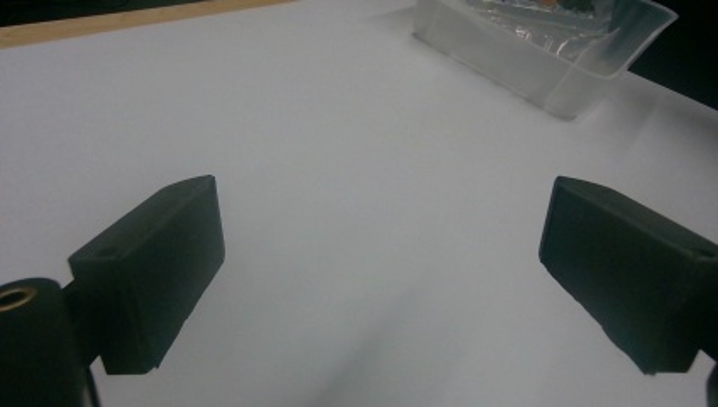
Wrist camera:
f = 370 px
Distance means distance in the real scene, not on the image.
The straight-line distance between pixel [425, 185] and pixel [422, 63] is 20 cm.
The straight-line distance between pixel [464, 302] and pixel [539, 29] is 39 cm.
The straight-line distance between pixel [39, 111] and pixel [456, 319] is 28 cm.
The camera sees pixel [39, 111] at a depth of 23 cm.
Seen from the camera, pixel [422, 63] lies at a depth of 39 cm.
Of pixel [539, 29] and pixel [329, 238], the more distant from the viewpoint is pixel [539, 29].
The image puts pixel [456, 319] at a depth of 19 cm.
